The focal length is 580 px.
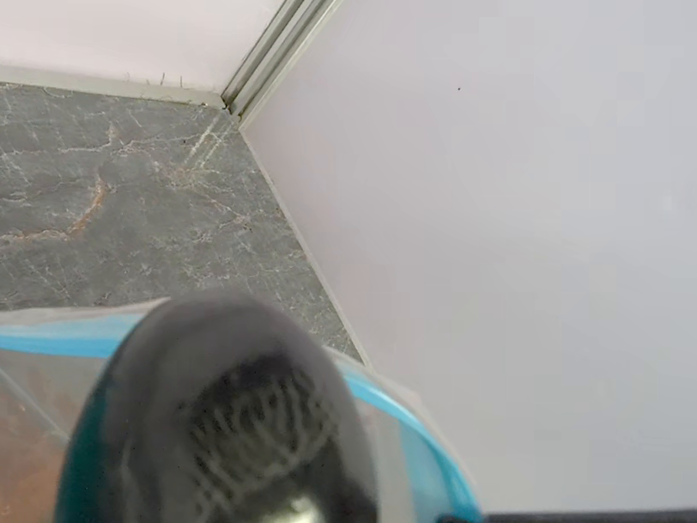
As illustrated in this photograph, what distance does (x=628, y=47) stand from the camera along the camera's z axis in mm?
536

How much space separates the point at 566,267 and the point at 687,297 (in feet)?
0.268

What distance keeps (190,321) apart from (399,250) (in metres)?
0.566

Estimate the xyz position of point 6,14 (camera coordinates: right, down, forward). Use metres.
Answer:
(-0.295, -0.204, 0.458)

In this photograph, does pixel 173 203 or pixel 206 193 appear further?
pixel 206 193

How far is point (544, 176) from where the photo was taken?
569 millimetres

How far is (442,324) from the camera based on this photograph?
0.611m

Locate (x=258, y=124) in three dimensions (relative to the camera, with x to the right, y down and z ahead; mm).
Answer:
(-114, -155, 717)

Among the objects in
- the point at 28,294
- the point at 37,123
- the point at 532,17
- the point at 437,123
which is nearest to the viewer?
the point at 28,294

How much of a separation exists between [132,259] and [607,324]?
15.41 inches

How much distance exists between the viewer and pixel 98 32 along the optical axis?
537 mm

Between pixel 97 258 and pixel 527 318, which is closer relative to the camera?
pixel 97 258

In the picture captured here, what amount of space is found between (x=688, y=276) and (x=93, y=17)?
53.5 centimetres

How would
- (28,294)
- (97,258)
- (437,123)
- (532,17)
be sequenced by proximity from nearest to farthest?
(28,294) < (97,258) < (532,17) < (437,123)

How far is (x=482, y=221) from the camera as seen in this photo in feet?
1.945

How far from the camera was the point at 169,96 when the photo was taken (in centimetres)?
63.2

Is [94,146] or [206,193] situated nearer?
[94,146]

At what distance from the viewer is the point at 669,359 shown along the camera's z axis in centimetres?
52.8

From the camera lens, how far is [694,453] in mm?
520

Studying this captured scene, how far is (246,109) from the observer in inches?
28.45

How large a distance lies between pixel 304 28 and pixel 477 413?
421mm

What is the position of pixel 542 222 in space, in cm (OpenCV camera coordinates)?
(15.6, -2.8, 56.8)

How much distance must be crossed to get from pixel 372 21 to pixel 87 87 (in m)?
0.298
